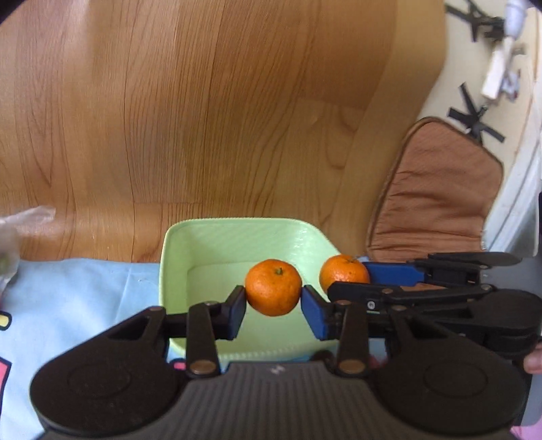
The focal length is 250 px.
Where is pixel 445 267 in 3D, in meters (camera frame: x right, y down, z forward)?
(0.116, 0.024, 0.146)

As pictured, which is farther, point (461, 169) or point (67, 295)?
point (461, 169)

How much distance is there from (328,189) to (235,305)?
23.8 cm

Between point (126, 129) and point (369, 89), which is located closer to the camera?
point (126, 129)

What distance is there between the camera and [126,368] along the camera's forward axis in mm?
52

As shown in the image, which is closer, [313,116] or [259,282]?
[259,282]

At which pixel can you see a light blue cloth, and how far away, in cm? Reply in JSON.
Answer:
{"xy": [84, 298], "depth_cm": 18.6}

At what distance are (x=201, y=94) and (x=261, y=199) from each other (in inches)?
5.67

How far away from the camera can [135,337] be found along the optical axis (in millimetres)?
75

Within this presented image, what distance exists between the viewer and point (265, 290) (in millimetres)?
128

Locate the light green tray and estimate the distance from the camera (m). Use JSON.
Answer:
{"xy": [175, 257], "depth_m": 0.229}

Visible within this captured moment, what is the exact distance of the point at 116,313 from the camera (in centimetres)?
18.5

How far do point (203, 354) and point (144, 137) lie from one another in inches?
9.17

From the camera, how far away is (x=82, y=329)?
160 mm

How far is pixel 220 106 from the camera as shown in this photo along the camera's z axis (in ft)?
0.715

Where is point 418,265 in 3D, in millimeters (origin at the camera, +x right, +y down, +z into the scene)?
(100, 23, 159)

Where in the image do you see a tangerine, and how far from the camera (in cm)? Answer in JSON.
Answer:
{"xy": [273, 287], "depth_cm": 12.8}

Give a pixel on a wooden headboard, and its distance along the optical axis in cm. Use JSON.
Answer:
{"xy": [203, 101], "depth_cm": 21.0}

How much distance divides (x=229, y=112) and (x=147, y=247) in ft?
0.583

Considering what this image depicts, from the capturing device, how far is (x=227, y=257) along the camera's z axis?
0.278 m

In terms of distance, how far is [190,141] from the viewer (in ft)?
0.775
